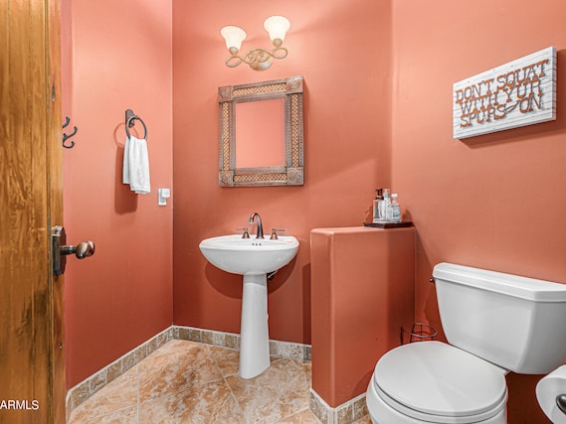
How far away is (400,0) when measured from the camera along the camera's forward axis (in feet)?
5.48

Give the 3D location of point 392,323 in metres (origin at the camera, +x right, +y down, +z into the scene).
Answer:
(0.58, 0.59, 1.45)

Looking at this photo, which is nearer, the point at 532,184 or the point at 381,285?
the point at 532,184

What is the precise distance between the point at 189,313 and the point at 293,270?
902 mm

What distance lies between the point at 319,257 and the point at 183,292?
130 cm

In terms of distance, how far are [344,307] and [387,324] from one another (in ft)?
1.04

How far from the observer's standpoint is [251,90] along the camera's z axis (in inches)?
76.6

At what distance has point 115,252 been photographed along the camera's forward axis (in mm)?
1665

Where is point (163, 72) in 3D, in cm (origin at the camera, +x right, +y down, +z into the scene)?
(-87, -102, 205)

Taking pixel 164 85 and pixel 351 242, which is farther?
pixel 164 85

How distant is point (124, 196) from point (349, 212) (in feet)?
4.63

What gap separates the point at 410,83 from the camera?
1.60 m

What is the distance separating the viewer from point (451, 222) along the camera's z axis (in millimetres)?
1383

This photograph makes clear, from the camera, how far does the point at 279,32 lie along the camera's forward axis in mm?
1759

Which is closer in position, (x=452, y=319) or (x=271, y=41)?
(x=452, y=319)

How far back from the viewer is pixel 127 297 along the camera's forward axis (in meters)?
1.75

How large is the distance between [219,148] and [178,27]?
996mm

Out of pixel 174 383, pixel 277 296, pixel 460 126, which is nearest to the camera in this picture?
pixel 460 126

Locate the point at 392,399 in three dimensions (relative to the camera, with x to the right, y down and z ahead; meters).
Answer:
(0.36, 0.61, 0.89)

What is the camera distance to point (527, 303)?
3.13 ft

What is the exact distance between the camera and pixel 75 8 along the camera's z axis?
1408 mm

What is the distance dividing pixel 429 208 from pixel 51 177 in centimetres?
156

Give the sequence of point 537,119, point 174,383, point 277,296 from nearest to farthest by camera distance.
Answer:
point 537,119, point 174,383, point 277,296
